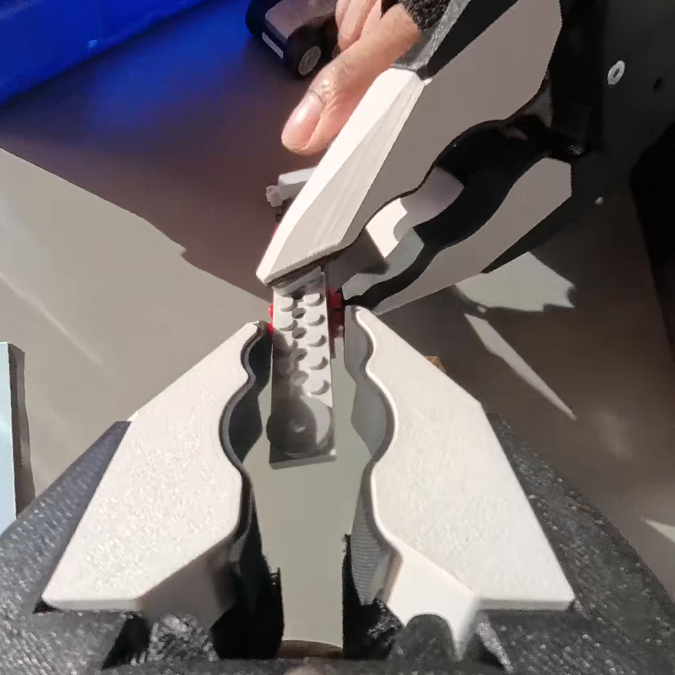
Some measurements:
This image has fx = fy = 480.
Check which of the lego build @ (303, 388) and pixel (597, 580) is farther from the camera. lego build @ (303, 388)
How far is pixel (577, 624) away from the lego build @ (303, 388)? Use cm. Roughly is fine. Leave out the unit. 9
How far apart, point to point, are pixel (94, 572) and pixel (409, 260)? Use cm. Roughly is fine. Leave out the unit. 13
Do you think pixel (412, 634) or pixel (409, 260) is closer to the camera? pixel (412, 634)
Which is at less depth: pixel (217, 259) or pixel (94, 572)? pixel (94, 572)
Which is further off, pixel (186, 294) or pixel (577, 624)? pixel (186, 294)
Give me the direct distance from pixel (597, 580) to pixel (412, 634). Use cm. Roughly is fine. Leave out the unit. 3
